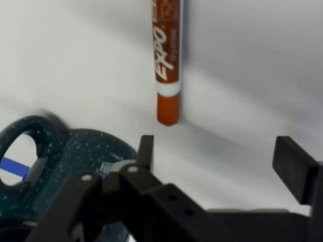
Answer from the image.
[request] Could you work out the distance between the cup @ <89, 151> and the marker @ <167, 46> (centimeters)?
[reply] Close to 10.1 centimeters.
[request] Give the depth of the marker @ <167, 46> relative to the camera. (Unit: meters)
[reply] 0.158 meters from the camera.
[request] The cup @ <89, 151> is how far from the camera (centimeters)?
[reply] It's roughly 20.7 centimeters from the lens.
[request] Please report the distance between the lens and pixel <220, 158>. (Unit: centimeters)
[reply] Pixel <220, 158> sits about 22.8 centimeters away.
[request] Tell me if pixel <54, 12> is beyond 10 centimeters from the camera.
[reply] Yes.
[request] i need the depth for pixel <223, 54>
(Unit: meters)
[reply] Roughly 0.172 meters.
